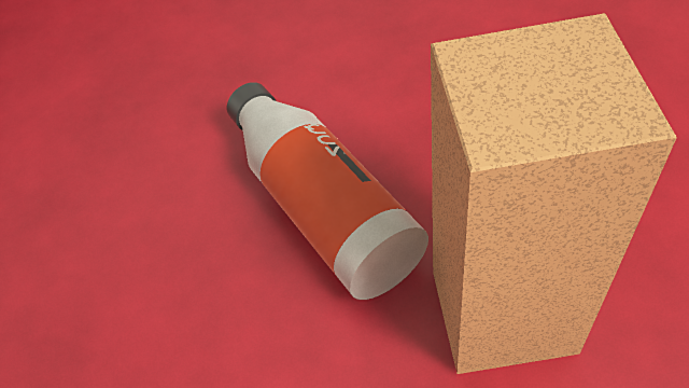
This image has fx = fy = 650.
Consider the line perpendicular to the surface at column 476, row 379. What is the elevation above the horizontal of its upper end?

Around 90°.

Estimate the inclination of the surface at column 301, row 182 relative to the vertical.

Around 58°.

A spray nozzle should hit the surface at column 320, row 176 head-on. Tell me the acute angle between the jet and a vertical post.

Around 9°.

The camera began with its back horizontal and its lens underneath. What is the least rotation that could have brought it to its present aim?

Around 37°.

